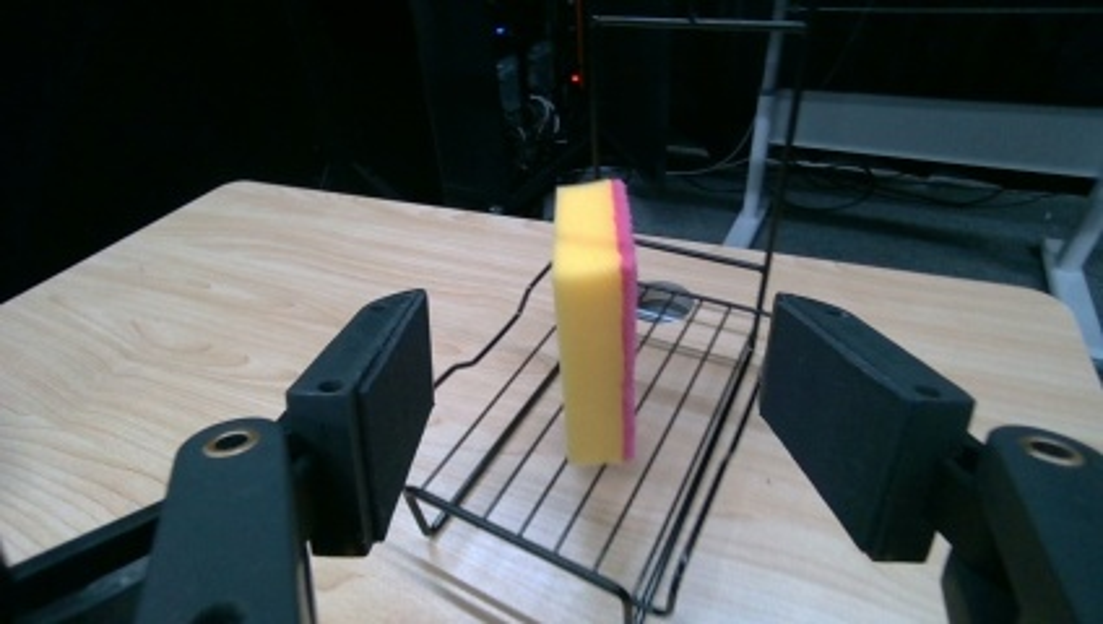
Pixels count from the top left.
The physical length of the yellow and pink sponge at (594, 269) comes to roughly 12.4 centimeters.
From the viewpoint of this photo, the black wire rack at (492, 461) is 31.2 centimeters away.
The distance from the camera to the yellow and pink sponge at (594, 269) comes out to 19.7 centimeters.
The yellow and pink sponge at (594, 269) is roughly 2.9 centimeters across.
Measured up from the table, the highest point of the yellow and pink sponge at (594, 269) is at 14.4 centimeters.
